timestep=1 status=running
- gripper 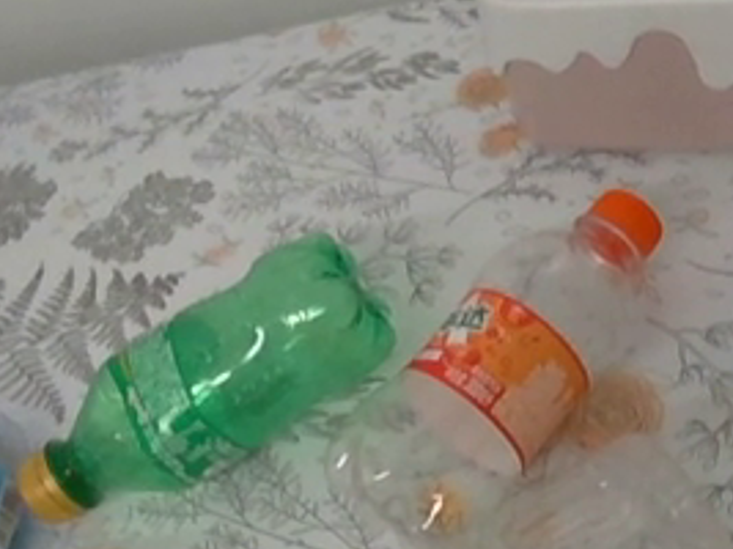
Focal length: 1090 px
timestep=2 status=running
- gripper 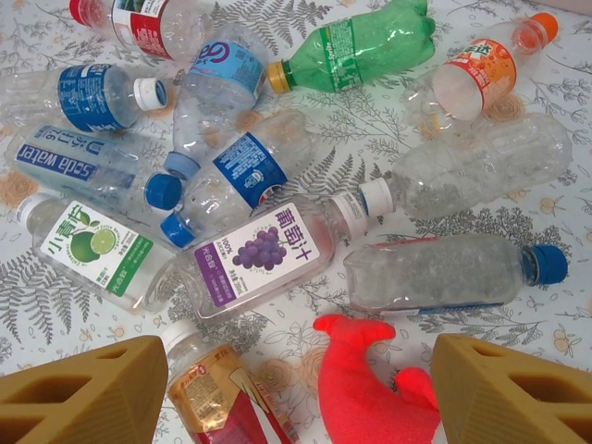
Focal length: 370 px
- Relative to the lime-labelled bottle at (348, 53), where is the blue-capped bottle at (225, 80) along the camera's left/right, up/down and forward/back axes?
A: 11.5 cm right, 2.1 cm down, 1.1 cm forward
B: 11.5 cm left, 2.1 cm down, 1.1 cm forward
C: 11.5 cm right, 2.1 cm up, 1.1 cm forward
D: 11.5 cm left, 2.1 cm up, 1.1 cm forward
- B: 11.5 cm left, 2.1 cm down, 1.1 cm forward
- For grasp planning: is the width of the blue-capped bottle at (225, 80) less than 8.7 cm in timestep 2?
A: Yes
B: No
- A: Yes
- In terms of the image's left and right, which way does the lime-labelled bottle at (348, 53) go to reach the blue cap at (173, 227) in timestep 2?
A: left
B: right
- A: left
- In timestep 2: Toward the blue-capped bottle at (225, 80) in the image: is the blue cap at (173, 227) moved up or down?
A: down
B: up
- B: up
